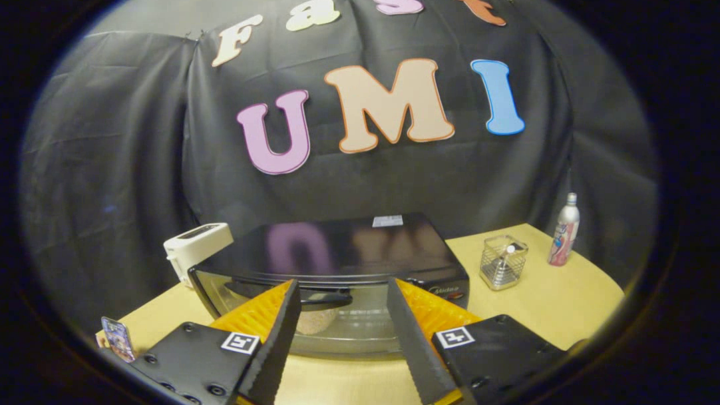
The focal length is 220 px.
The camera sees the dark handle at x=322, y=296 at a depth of 18.2 centimetres.
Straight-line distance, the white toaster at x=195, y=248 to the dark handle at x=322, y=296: 48.6 centimetres.
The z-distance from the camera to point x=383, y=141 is 60.8 centimetres.
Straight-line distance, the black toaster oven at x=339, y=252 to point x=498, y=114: 66.4 centimetres.
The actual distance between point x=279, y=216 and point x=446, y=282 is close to 67.4 centimetres.
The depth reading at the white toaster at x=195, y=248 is 45.0 centimetres.
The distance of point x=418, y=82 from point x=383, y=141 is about 24.3 centimetres.
